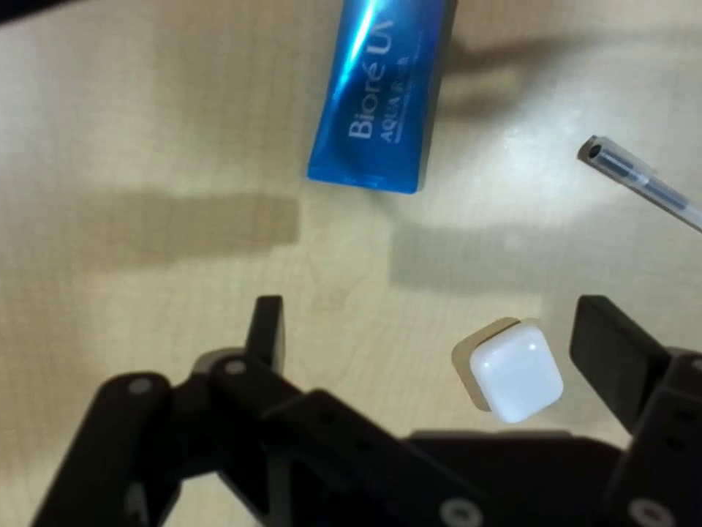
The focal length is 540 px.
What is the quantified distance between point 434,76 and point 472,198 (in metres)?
0.065

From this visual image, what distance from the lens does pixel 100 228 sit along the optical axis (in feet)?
0.824

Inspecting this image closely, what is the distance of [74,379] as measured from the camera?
0.884ft

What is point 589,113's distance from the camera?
281 mm

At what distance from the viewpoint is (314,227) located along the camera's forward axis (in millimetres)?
271

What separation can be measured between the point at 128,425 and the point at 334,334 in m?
0.200

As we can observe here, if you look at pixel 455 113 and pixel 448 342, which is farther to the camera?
pixel 448 342

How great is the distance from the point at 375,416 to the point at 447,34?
206mm

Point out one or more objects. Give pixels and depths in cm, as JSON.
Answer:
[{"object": "white rounded case", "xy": [515, 372], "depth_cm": 29.9}]

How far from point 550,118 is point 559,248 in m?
0.071

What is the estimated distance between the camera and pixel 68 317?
0.853 ft

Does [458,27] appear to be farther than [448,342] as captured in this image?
No

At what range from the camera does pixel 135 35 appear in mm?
231

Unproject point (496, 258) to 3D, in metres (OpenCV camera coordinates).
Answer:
(0.079, -0.003, 0.295)

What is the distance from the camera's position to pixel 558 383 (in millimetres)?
305

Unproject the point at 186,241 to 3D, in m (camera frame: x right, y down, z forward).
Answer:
(-0.081, -0.011, 0.261)

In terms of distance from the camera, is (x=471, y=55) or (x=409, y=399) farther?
(x=409, y=399)

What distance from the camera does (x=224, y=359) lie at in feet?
0.378
